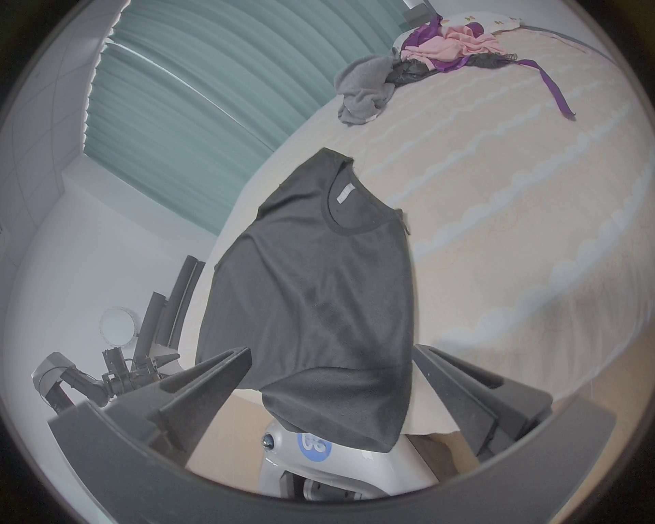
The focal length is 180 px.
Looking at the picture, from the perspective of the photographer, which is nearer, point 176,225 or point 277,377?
point 277,377

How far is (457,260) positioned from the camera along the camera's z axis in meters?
0.112

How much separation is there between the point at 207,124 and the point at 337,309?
200.8 cm

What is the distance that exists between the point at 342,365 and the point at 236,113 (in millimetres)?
1897

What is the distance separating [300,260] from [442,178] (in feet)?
0.647

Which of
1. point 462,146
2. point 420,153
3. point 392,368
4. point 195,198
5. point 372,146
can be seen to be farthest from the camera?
point 195,198

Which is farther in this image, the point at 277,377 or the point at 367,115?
the point at 367,115

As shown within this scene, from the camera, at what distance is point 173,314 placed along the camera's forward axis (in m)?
1.637

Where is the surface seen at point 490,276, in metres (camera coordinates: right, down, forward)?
(0.109, 0.010, 0.092)

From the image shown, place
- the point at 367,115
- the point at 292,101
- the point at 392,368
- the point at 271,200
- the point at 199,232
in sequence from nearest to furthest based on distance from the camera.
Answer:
the point at 392,368 → the point at 367,115 → the point at 271,200 → the point at 292,101 → the point at 199,232

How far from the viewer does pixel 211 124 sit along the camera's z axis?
1182mm

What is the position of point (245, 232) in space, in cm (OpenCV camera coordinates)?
(-23.9, -8.8, 49.1)

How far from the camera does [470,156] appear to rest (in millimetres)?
132

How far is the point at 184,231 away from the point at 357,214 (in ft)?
9.128

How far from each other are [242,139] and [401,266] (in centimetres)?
189.1

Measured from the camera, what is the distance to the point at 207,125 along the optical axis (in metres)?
1.179

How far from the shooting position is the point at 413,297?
0.125 meters

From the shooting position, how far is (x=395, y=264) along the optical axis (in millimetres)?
144

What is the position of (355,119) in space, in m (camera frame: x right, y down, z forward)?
(0.065, -0.326, 0.335)

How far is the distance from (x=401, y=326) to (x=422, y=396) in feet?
0.170

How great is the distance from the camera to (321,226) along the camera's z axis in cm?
24.6

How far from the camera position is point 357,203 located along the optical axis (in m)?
0.216

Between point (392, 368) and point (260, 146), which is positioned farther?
point (260, 146)
